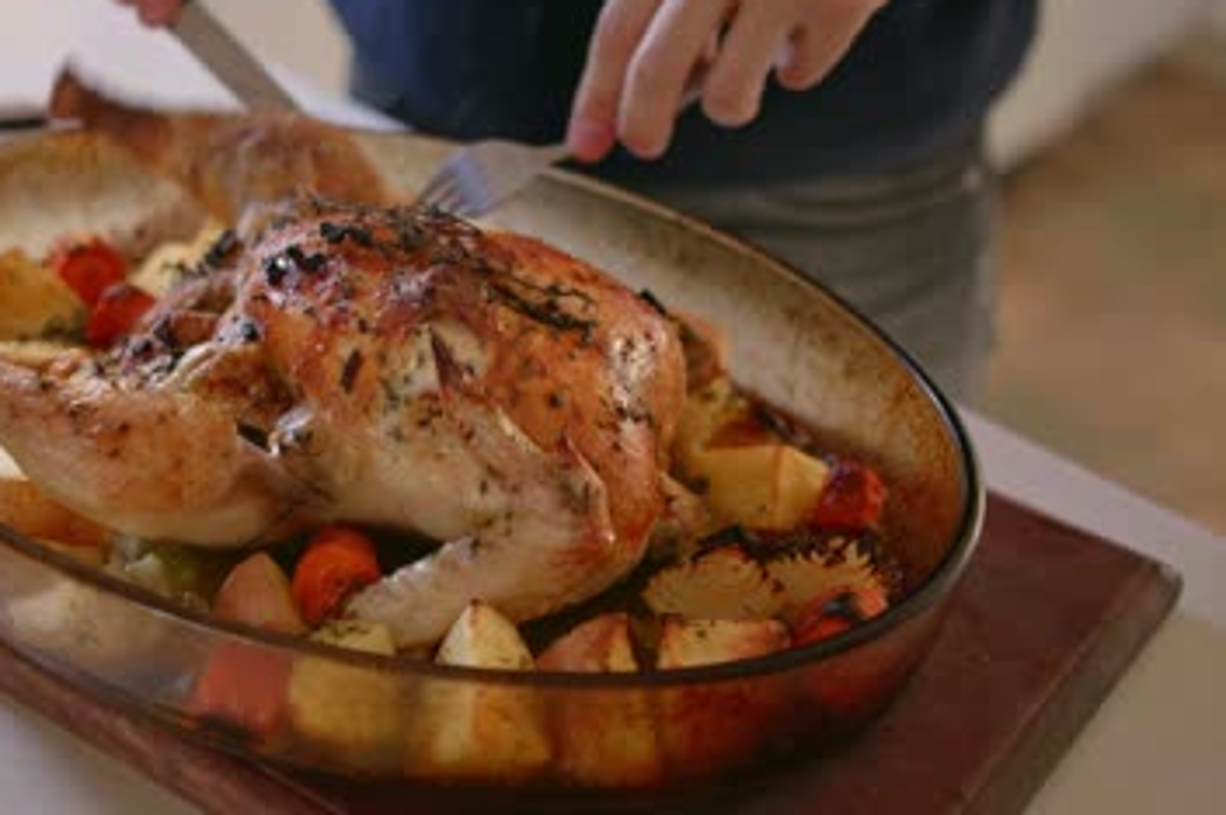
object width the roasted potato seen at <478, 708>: 36 mm
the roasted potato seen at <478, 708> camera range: 856 mm
